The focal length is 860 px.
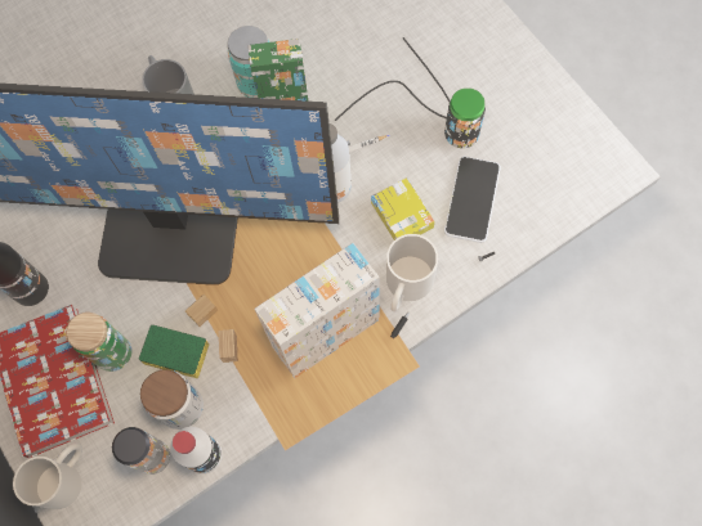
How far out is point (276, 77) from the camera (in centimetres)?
137.5

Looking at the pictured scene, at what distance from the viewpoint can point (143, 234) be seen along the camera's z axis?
1.43 metres

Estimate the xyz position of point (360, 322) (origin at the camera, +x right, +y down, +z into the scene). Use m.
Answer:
(0.014, 0.091, 1.314)

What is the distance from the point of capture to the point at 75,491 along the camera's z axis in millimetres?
1285

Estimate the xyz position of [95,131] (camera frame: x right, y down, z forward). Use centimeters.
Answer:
(-32.3, -16.6, 109.8)

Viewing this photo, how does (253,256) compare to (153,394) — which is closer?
(153,394)

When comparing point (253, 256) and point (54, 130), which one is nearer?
point (54, 130)

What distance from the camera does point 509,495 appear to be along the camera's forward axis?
201.0 centimetres

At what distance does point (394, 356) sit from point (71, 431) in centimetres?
50.9

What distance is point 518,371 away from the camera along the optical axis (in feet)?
6.92

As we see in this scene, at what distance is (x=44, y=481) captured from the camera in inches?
51.47

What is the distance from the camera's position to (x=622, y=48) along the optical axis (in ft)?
7.89

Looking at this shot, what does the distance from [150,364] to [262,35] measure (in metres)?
0.56

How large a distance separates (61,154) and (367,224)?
0.50m

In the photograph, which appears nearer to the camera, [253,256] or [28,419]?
[28,419]

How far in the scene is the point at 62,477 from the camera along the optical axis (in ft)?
4.03

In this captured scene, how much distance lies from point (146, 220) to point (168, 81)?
0.832ft
